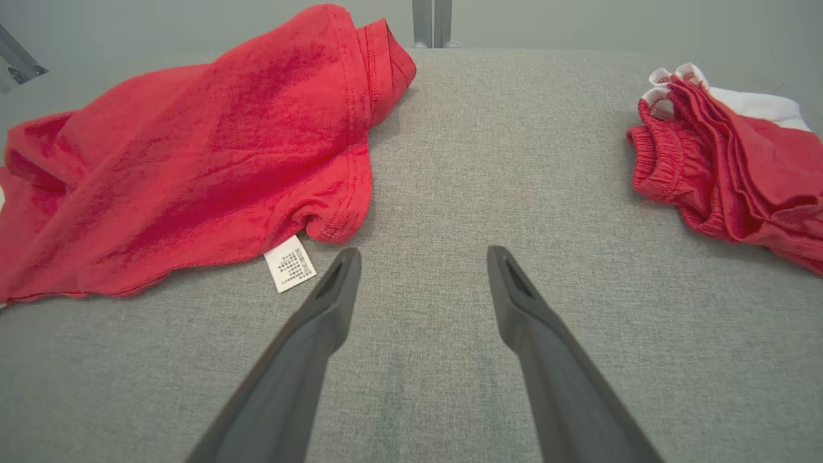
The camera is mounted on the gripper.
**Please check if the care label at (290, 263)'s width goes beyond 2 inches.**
No

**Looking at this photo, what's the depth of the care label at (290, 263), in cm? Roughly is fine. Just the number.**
21

